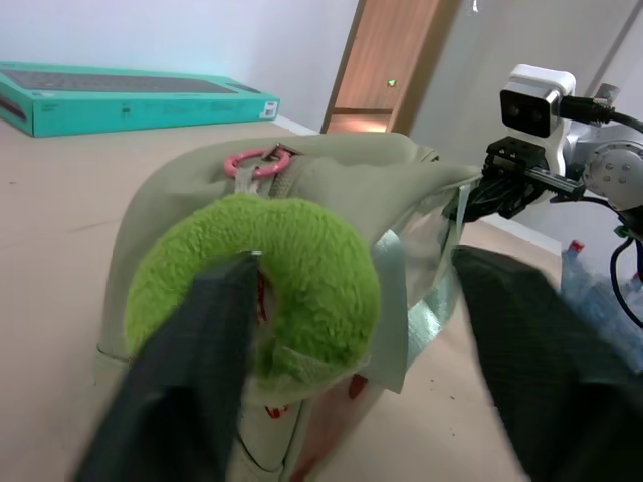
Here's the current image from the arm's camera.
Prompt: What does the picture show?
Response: A gripper holds a fuzzy green plush item in front of a pale bag on a table, while another robot arm with a camera grips the bag and a teal box lies behind.

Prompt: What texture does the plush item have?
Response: Soft and fuzzy

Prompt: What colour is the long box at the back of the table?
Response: The box is teal.

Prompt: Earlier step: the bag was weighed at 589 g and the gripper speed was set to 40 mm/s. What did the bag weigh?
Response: 589 g

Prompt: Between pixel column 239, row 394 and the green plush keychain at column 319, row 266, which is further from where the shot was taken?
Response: The green plush keychain at column 319, row 266

